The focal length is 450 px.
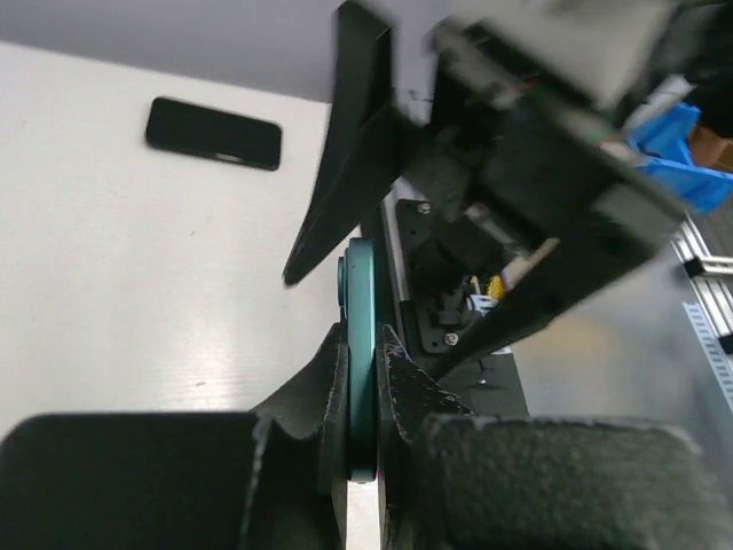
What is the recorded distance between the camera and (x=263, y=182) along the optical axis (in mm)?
510

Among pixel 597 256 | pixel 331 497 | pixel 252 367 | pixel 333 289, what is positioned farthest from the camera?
pixel 333 289

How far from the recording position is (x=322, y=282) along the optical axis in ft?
1.569

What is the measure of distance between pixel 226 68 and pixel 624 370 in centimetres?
65.6

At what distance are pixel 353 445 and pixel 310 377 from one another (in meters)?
0.024

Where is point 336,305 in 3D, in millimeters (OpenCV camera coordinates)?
(-34, 24, 471)

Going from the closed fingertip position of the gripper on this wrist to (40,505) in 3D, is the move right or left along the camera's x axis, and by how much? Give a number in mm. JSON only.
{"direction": "left", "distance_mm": 21}

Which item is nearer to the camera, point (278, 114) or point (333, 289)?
point (333, 289)

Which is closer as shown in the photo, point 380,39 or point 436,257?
point 380,39

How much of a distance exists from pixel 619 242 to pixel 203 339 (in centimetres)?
36.4

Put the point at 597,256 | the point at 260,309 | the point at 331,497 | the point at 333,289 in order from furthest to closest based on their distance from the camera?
1. the point at 333,289
2. the point at 260,309
3. the point at 597,256
4. the point at 331,497

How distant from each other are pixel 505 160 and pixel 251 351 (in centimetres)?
32.3

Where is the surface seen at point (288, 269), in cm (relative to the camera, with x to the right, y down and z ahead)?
(-3.8, -0.6, 21.0)

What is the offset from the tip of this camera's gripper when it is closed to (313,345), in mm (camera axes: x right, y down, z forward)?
(-53, 45, 294)

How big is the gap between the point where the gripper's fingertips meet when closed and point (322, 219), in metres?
0.067

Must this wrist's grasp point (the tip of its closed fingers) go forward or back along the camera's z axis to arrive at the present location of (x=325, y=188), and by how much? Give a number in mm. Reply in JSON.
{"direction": "forward", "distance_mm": 39}

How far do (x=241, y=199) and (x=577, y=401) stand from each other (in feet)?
1.471

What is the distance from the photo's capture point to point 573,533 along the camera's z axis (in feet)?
0.096

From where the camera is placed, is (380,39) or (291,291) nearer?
(380,39)

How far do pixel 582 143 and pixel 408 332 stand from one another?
360mm

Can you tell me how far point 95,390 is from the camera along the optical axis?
0.361 m

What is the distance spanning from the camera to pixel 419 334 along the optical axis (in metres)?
0.480

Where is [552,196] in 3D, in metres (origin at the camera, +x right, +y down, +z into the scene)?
(0.063, -0.030, 0.154)

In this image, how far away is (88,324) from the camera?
380 millimetres

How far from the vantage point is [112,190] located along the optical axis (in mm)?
442

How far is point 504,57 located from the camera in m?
0.146

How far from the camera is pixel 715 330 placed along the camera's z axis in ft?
2.149
